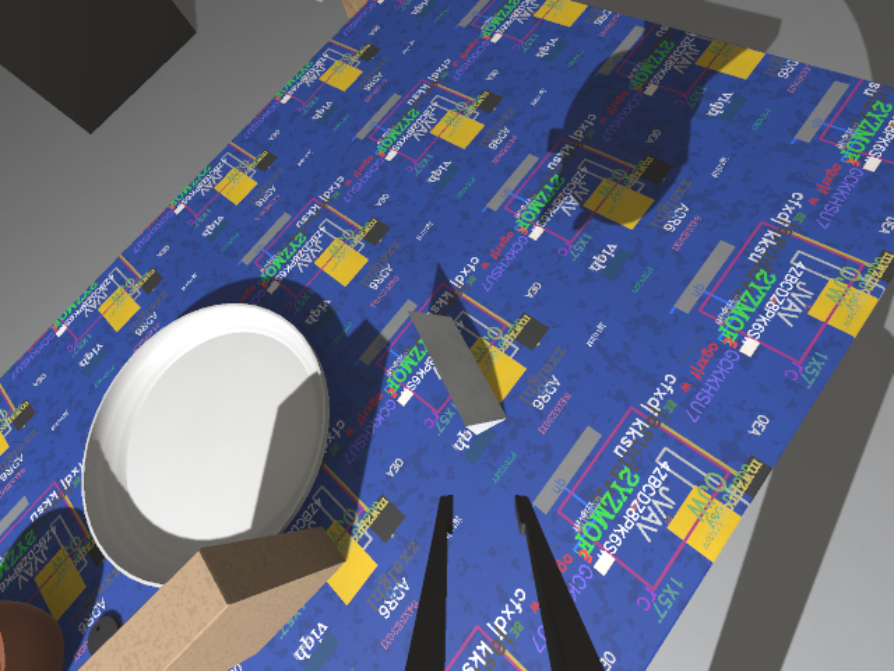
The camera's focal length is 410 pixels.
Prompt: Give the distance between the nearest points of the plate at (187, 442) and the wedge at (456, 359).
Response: 3.4 in.

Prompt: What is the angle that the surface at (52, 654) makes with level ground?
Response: 64 deg.

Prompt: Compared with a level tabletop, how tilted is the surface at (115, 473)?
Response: 33 deg.

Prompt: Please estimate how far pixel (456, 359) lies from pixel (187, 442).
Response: 9.7 in.

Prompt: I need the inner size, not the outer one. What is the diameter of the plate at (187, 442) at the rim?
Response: 8.6 in.

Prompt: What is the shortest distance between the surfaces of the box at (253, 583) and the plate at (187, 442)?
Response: 0.4 in.

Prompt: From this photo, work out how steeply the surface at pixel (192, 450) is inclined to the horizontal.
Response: 0 deg.

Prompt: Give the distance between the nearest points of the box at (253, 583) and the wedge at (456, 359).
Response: 5.2 in.

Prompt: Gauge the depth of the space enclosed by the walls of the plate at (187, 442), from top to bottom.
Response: 0.9 in.

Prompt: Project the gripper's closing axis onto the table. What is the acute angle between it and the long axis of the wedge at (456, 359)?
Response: 63 deg.

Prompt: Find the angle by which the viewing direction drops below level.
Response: 66 deg.

